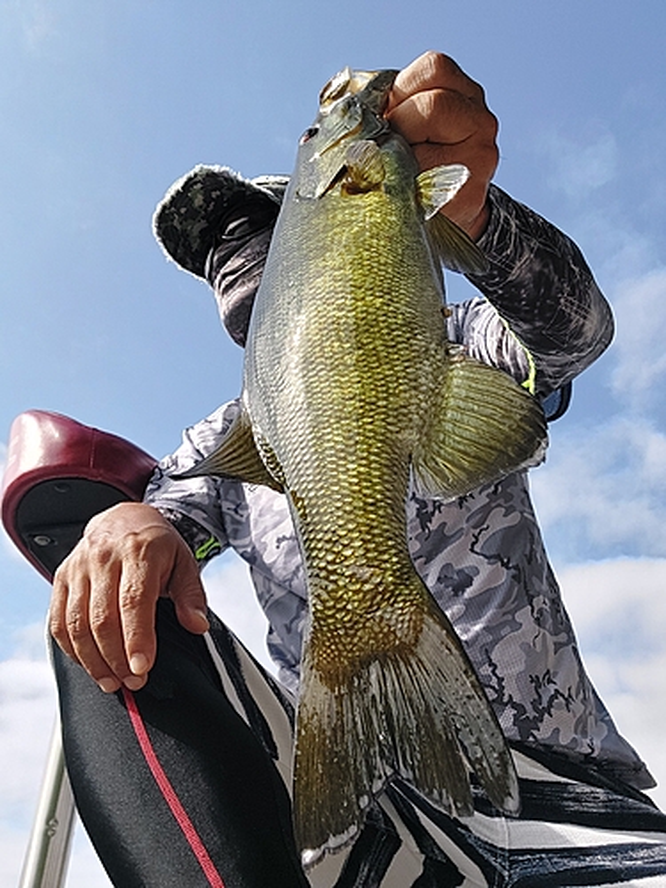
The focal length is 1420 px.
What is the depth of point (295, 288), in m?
0.846
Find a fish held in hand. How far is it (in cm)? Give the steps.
Pixel: (364, 459)
Endpoints: (348, 70), (354, 837)
Apparent span = sqrt((354 - 348)**2 + (837 - 70)**2) = 767 px
Real span ~ 43.0 cm
Depth = focal length * real span / apparent span = 1420 * 43.0 / 767 = 79.6 cm
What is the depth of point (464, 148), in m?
0.954
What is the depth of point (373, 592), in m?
0.772
